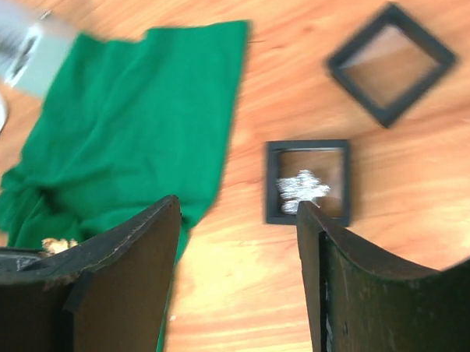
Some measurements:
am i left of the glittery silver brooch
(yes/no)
Yes
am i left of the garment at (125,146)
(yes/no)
No
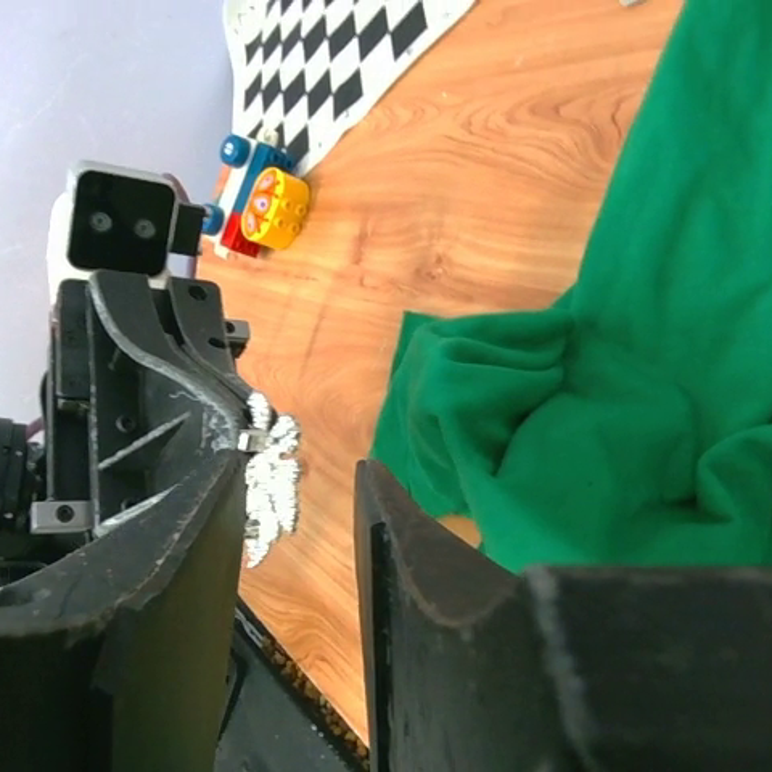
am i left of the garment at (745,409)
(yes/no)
Yes
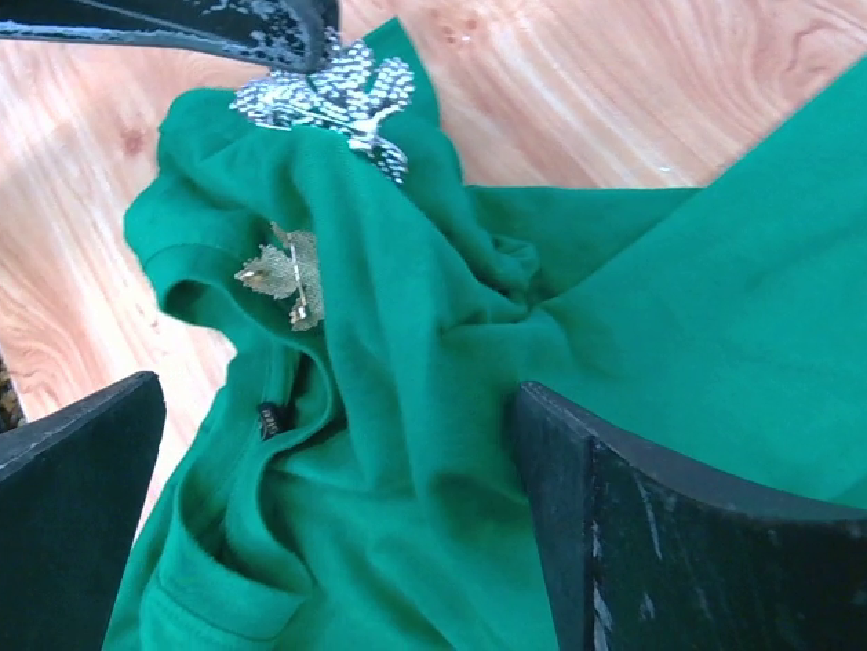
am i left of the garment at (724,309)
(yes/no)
Yes
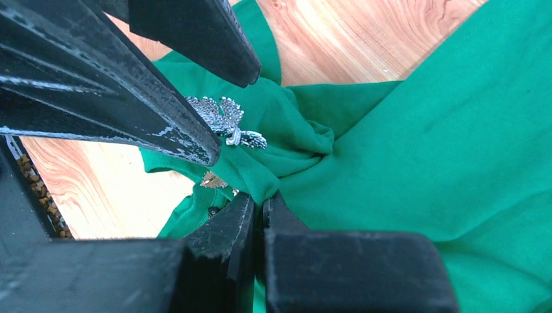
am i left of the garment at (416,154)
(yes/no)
Yes
